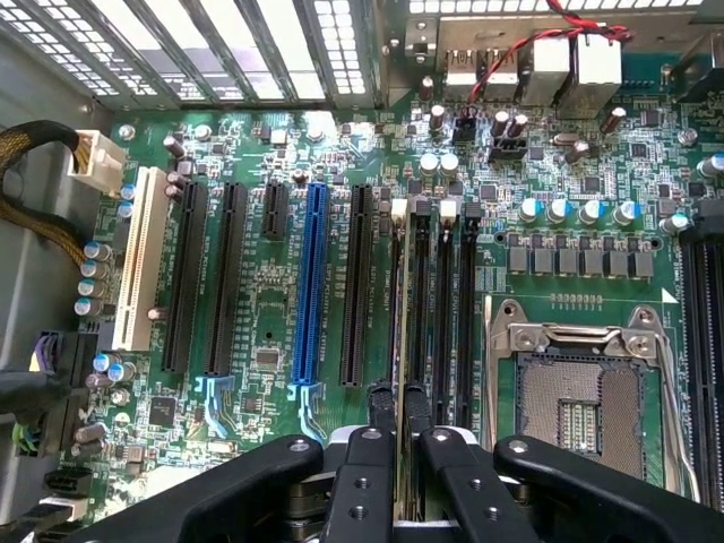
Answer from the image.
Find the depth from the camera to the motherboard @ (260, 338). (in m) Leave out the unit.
0.205
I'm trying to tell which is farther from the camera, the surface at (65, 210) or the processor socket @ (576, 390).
surface at (65, 210)
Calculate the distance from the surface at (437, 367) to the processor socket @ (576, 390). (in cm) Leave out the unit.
5.8
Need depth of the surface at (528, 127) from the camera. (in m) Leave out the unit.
0.207
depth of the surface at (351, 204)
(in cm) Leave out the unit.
20.4
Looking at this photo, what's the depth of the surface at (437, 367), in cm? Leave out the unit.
19.1
